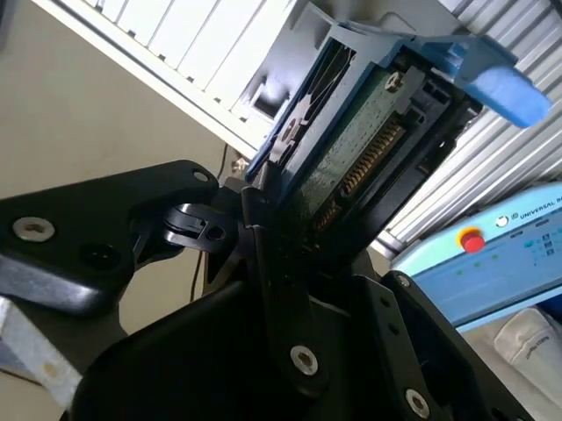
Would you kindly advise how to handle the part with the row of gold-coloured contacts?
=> Hold it by its edges, avoiding the contacts
Between pixel (349, 203) and the light blue pendant @ (491, 253), what's the distance?
=> Approximately 51.4 cm.
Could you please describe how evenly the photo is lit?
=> The lighting is uneven, with bright patches at the top and deep shadows on the black gripper parts.
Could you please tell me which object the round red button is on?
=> On the light blue control panel
What's the distance to pixel (125, 252) from the camera position?
=> 7.4 cm, roughly.
